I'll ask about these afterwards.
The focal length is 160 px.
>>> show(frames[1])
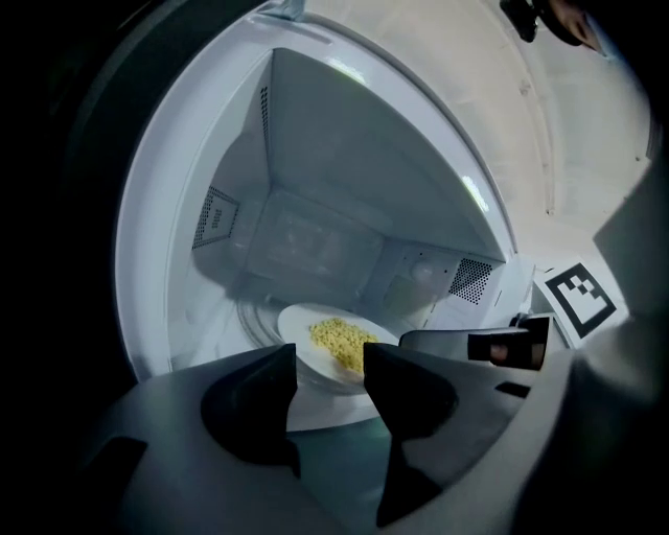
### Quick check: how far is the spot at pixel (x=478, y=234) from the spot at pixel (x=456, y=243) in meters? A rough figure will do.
About 0.08 m

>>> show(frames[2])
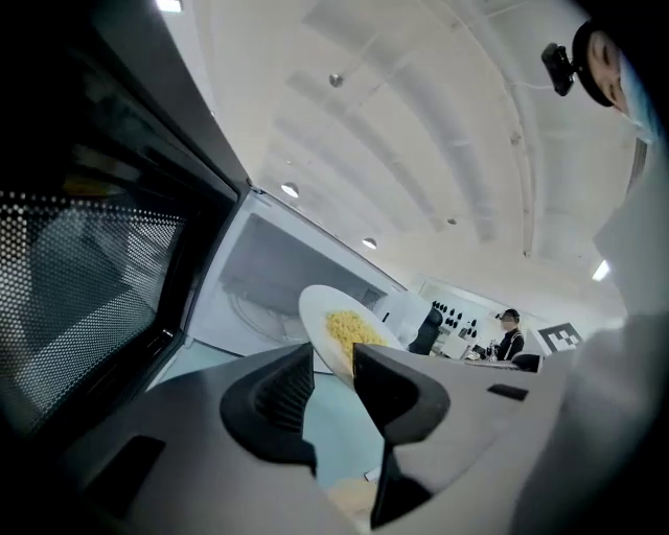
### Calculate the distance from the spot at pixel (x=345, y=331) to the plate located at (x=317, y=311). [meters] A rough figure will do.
About 0.03 m

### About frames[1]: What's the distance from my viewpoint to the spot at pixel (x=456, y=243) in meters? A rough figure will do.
About 0.19 m

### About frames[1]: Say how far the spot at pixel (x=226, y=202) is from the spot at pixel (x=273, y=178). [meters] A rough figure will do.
About 0.10 m

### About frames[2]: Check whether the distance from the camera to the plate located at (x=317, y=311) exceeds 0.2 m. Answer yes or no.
No

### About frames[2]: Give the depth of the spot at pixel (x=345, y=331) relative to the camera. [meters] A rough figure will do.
About 0.15 m

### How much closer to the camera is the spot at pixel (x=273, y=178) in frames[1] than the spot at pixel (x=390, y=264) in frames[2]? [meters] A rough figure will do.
6.33 m

